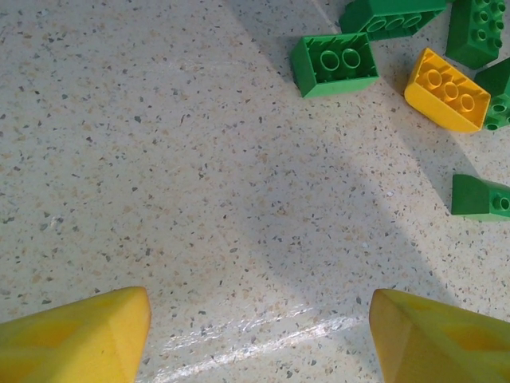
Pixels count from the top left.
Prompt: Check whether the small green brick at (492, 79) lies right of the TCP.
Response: Yep.

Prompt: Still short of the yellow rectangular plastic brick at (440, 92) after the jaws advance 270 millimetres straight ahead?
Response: Nope.

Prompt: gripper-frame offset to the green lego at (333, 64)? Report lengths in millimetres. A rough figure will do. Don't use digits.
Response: Right: forty-six millimetres, then up: fifty-five millimetres, then forward: one hundred forty-three millimetres.

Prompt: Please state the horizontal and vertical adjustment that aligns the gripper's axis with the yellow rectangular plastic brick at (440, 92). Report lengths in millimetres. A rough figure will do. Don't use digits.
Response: Right: one hundred twenty-seven millimetres, then up: thirty-six millimetres.

